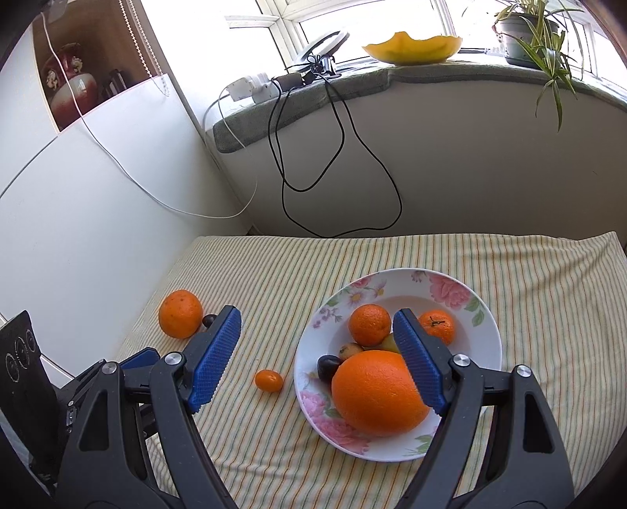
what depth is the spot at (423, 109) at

32.2 centimetres

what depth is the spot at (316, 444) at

15.8 centimetres

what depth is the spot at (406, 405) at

11.8 centimetres

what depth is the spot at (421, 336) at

8.6 centimetres

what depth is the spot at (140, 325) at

36.0 centimetres

